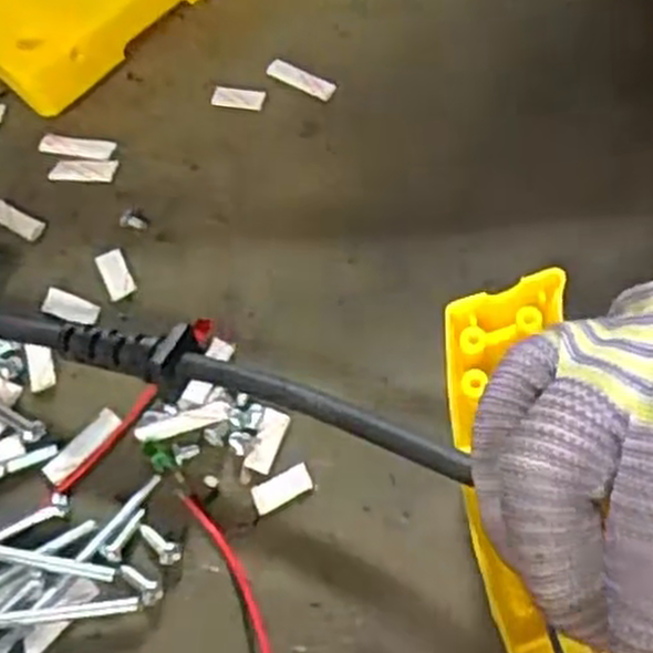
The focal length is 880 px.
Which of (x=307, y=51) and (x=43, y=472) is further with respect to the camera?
(x=307, y=51)

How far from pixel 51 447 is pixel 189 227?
0.077 m

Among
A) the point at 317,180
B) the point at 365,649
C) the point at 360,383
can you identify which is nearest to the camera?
the point at 365,649

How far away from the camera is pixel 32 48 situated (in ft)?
0.971

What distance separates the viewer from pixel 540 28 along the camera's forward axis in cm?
29.6

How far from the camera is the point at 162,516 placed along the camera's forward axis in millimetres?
253

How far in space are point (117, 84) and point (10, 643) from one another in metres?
0.177

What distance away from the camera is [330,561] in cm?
24.1

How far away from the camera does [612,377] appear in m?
0.177

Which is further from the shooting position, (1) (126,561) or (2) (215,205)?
(2) (215,205)

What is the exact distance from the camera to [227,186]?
29.7 cm

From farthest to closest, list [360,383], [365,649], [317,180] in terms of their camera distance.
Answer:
[317,180], [360,383], [365,649]

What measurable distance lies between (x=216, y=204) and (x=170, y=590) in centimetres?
11.8

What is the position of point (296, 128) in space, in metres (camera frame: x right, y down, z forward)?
(-0.010, -0.068, 0.299)

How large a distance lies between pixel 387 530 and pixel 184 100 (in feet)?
0.537

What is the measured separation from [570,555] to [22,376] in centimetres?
17.2

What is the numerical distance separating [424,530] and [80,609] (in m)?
0.088

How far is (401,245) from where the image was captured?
27.4cm

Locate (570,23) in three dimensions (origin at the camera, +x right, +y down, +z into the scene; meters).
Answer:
(0.086, -0.108, 0.294)

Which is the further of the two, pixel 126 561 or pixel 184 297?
pixel 184 297

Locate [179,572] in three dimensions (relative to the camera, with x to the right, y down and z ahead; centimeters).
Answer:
(-3.6, 6.3, 24.8)

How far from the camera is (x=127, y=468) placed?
261mm

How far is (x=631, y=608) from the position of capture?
163mm
